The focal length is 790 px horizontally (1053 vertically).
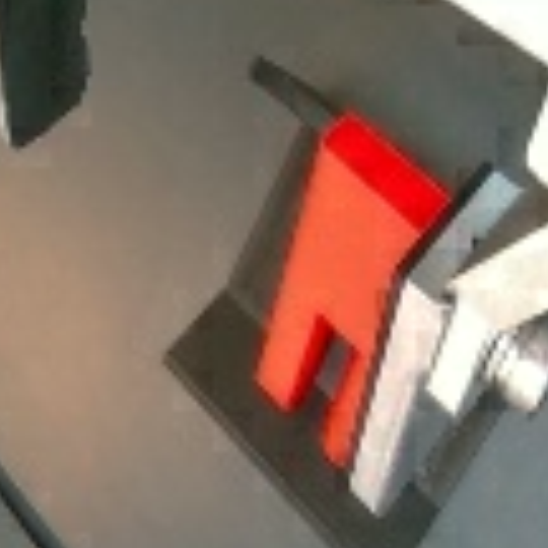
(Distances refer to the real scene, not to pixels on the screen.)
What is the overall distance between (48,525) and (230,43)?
0.690ft

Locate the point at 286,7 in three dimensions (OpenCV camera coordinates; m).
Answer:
(0.004, -0.086, 0.364)

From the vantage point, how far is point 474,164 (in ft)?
1.104

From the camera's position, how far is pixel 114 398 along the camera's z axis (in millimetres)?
397

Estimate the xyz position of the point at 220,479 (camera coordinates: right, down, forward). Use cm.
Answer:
(-2.6, 7.4, 37.6)

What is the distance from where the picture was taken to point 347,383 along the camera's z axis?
1.023 feet

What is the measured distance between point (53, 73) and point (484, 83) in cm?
22.0

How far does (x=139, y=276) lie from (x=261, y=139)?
0.258ft

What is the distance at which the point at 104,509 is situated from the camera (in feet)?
1.311

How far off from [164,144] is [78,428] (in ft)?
0.391

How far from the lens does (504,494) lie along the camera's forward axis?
33.1 centimetres

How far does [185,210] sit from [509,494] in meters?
0.172

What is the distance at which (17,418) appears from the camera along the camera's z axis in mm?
419

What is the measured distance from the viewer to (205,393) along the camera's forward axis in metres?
0.338

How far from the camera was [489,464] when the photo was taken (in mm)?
333

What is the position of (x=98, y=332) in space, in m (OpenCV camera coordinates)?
(-0.090, 0.022, 0.400)

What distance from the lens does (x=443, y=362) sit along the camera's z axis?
0.375ft

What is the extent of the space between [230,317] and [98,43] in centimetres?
12.7
